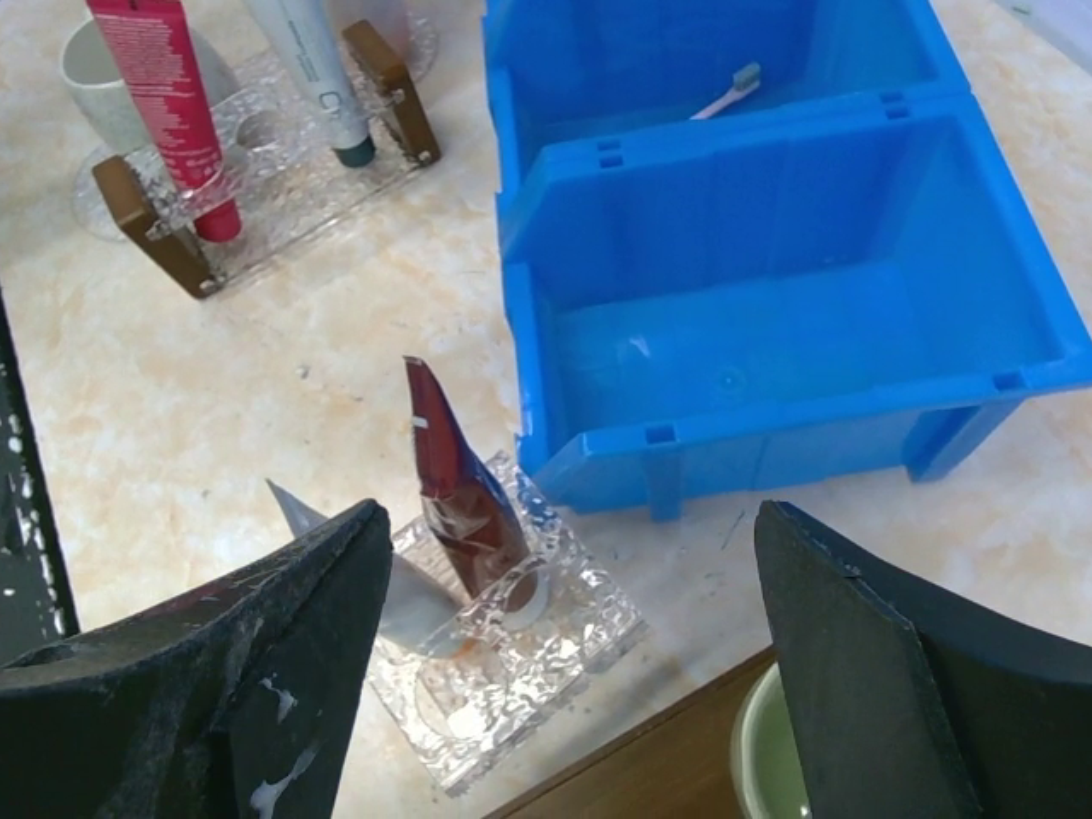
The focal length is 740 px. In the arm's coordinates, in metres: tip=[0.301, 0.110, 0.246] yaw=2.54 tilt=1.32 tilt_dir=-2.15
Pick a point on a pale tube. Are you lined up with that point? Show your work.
Pale tube: pixel (301, 52)
Where the gripper would land, going straight down: (617, 647)
Offset right in the image ≈ -0.173 m
Offset up in the image ≈ 0.319 m
Image right, in the arm's axes = (cos(yaw), sin(yaw)) = (cos(2.54), sin(2.54)) = (-0.824, 0.566)
Image up, in the arm's axes = (-sin(yaw), cos(yaw)) = (-0.566, -0.824)
Move = offset right × image right + offset up × image up = -0.173 × (-0.824, 0.566) + 0.319 × (-0.566, -0.824) = (-0.038, -0.361) m
New position = tip + move = (0.301, 0.110) + (-0.038, -0.361) = (0.263, -0.251) m
Distance to move = √((-0.038)² + (-0.361)²) = 0.363 m
Lined up (within 0.02 m)? 0.363 ≥ 0.02, so no
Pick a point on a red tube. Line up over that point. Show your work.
Red tube: pixel (145, 67)
Where the gripper would land, going straight down: (617, 647)
Offset right in the image ≈ -0.240 m
Offset up in the image ≈ 0.285 m
Image right, in the arm's axes = (cos(yaw), sin(yaw)) = (cos(2.54), sin(2.54)) = (-0.824, 0.566)
Image up, in the arm's axes = (-sin(yaw), cos(yaw)) = (-0.566, -0.824)
Move = offset right × image right + offset up × image up = -0.240 × (-0.824, 0.566) + 0.285 × (-0.566, -0.824) = (0.036, -0.371) m
New position = tip + move = (0.301, 0.110) + (0.036, -0.371) = (0.337, -0.261) m
Distance to move = √(0.036² + (-0.371)²) = 0.373 m
Lined up to begin with (within 0.02 m)? 0.373 ≥ 0.02, so no
